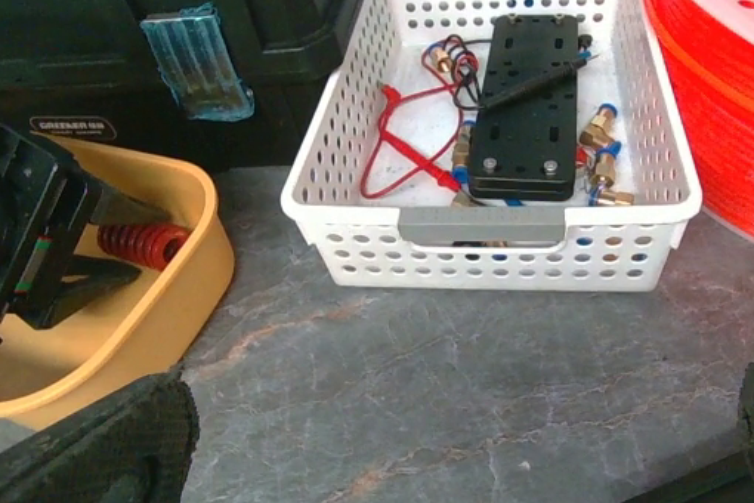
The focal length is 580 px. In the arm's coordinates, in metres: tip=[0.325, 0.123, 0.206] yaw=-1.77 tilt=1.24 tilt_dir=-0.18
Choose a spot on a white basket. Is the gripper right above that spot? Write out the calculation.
White basket: at (422, 261)
Spot straight below the gripper: below the picture
Gap right in the picture ~ -0.029 m
Gap up in the picture ~ 0.153 m
Picture right, in the arm's axes = (cos(yaw), sin(yaw)) = (cos(-1.77), sin(-1.77)) = (-0.198, -0.980)
Picture up, in the arm's axes = (-sin(yaw), cos(yaw)) = (0.980, -0.198)
Move = gap right * picture right + gap up * picture up = -0.029 * (-0.198, -0.980) + 0.153 * (0.980, -0.198) = (0.156, -0.002) m
Goal = tip + move = (0.325, 0.123) + (0.156, -0.002) = (0.481, 0.121) m
Length of the move = sqrt(0.156**2 + (-0.002)**2) = 0.156 m
Lined up (within 0.02 m)? 0.156 >= 0.02, so no
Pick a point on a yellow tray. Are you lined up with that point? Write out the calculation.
Yellow tray: at (184, 305)
Spot straight below the gripper: below the picture
Gap right in the picture ~ -0.158 m
Gap up in the picture ~ 0.128 m
Picture right, in the arm's axes = (cos(yaw), sin(yaw)) = (cos(-1.77), sin(-1.77)) = (-0.198, -0.980)
Picture up, in the arm's axes = (-sin(yaw), cos(yaw)) = (0.980, -0.198)
Move = gap right * picture right + gap up * picture up = -0.158 * (-0.198, -0.980) + 0.128 * (0.980, -0.198) = (0.157, 0.129) m
Goal = tip + move = (0.325, 0.123) + (0.157, 0.129) = (0.482, 0.252) m
Length of the move = sqrt(0.157**2 + 0.129**2) = 0.203 m
Lined up (within 0.02 m)? 0.203 >= 0.02, so no
